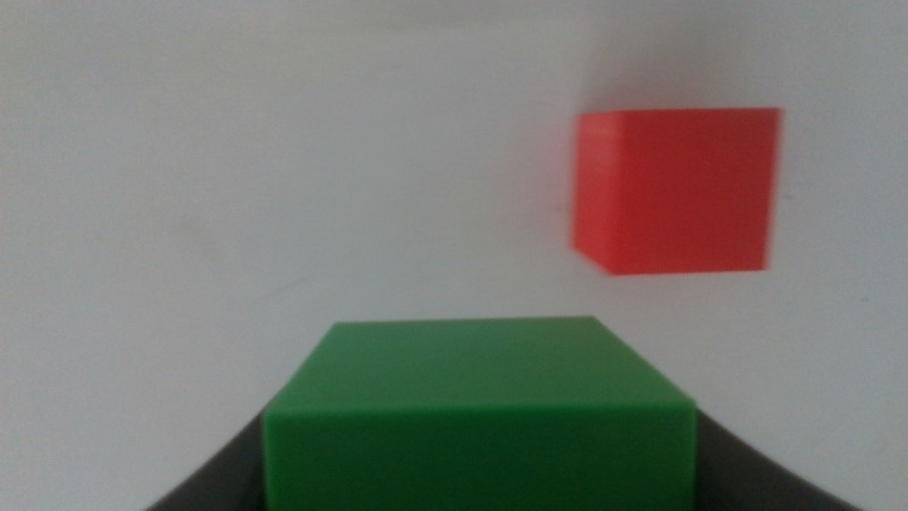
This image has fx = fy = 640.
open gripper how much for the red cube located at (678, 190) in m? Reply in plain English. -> 0.062 meters
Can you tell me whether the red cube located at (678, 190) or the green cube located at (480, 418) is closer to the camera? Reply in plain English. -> It looks like the green cube is nearer.
